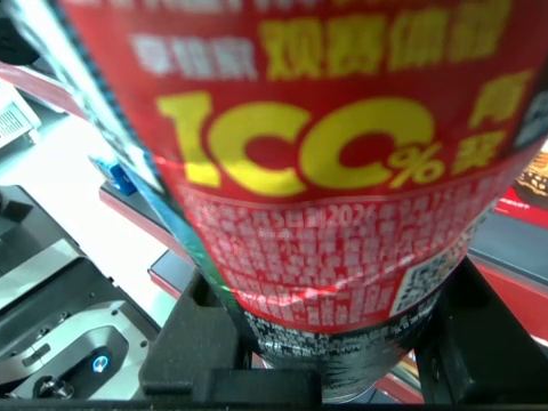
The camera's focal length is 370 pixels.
(1) Please compute the straight-line distance between the spot at [85, 370] and the spot at [11, 338]. Give it in meters. Leave out the unit.
Solution: 0.104
(2) How far back from the lens is the spot at [22, 290]? Give it in meters. Leave out the unit.
Solution: 0.465
(3) What's the extra depth of the spot at [21, 194] beyond the spot at [11, 338]? Give it in meters. Leave out the unit.
Solution: 0.160
(4) Which object has the greater depth, the spot at [482, 258] or the spot at [85, 370]?
Solution: spot at [85, 370]
(5) The spot at [70, 363] — depth? Give it in meters. Leave out the unit.
Solution: 0.396
(6) camera to the spot at [136, 355] distance pls
Give it in meters. Leave out the unit.
Solution: 0.391
